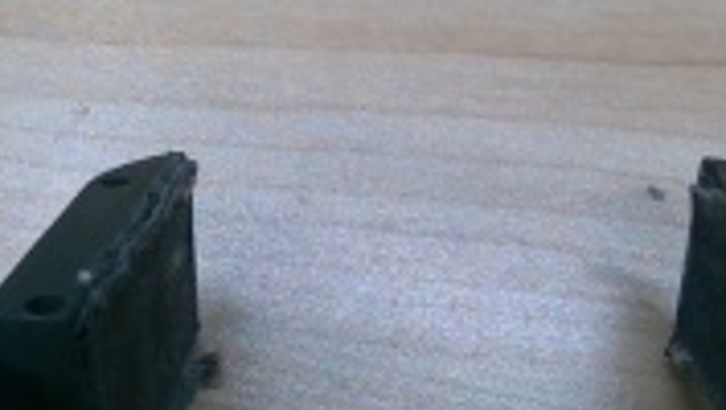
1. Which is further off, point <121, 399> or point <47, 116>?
point <47, 116>
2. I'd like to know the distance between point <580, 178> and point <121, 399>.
about 7.0 cm
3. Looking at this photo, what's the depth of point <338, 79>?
about 12.5 cm
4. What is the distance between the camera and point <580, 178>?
about 11.8 cm
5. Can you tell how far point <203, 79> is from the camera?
about 12.5 cm
